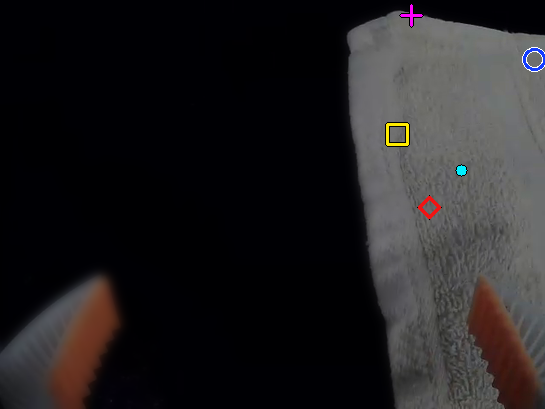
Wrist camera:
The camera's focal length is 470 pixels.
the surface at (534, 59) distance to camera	19.1 cm
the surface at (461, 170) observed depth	17.0 cm
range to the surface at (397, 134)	17.6 cm
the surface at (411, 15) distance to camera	19.0 cm
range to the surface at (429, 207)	16.6 cm
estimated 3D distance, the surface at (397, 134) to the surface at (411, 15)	6.2 cm
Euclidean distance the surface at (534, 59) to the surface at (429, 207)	10.6 cm
